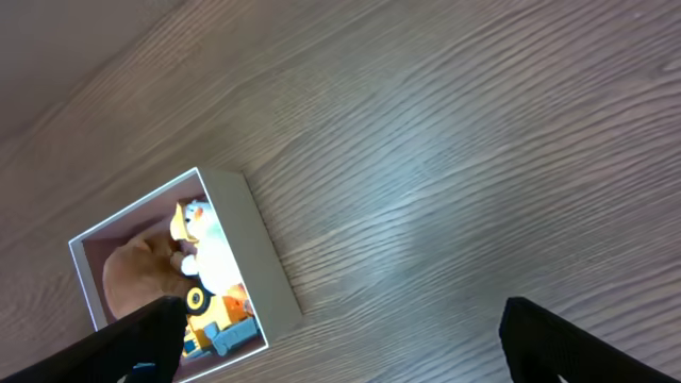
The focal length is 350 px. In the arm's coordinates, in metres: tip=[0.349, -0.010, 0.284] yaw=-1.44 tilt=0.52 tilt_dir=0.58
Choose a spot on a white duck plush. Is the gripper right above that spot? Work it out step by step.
White duck plush: at (211, 265)
Going straight down, the gripper lands at: (404, 231)
Offset right in the picture ≈ -0.198 m
Offset up in the picture ≈ -0.035 m
Picture right, in the arm's axes = (cos(yaw), sin(yaw)) = (cos(-1.44), sin(-1.44)) = (0.130, -0.991)
Picture up, in the arm's axes = (-sin(yaw), cos(yaw)) = (0.991, 0.130)
Move = offset right × picture right + offset up × picture up = -0.198 × (0.130, -0.991) + (-0.035) × (0.991, 0.130) = (-0.060, 0.192) m
Target = tip + move = (0.349, -0.010) + (-0.060, 0.192) = (0.289, 0.182) m
Distance to move = √((-0.060)² + 0.192²) = 0.201 m
Lined up (within 0.02 m)? 0.201 ≥ 0.02, so no
